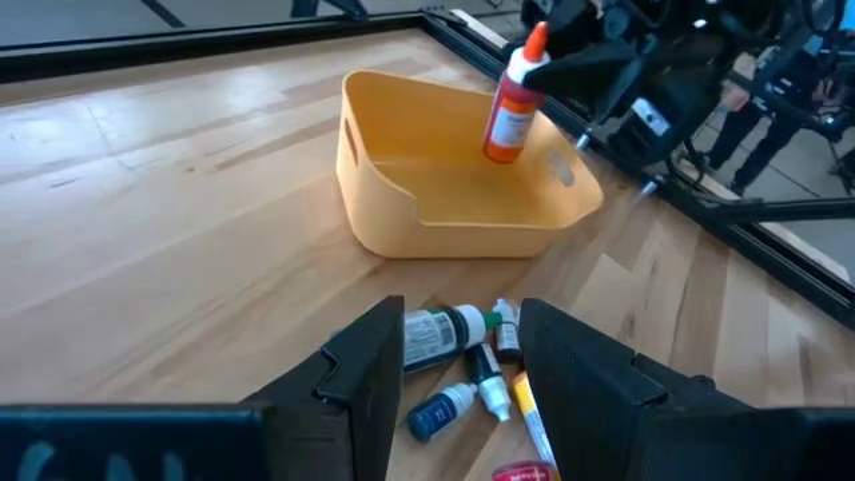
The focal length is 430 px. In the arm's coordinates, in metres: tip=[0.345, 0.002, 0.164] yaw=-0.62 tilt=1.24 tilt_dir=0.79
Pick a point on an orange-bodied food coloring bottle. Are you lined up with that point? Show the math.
Orange-bodied food coloring bottle: at (509, 114)
Where the gripper would land, going straight down: below the image
Offset right in the image ~ 0.069 m
Offset up in the image ~ 0.249 m
Image right, in the arm's axes = (cos(yaw), sin(yaw)) = (cos(-0.62), sin(-0.62)) = (0.814, -0.581)
Image up, in the arm's axes = (-sin(yaw), cos(yaw)) = (0.581, 0.814)
Move = offset right * image right + offset up * image up = 0.069 * (0.814, -0.581) + 0.249 * (0.581, 0.814) = (0.201, 0.163) m
Goal = tip + move = (0.345, 0.002) + (0.201, 0.163) = (0.546, 0.165) m
Distance to move = sqrt(0.201**2 + 0.163**2) = 0.259 m
Lined up (within 0.02 m)? 0.259 >= 0.02, so no
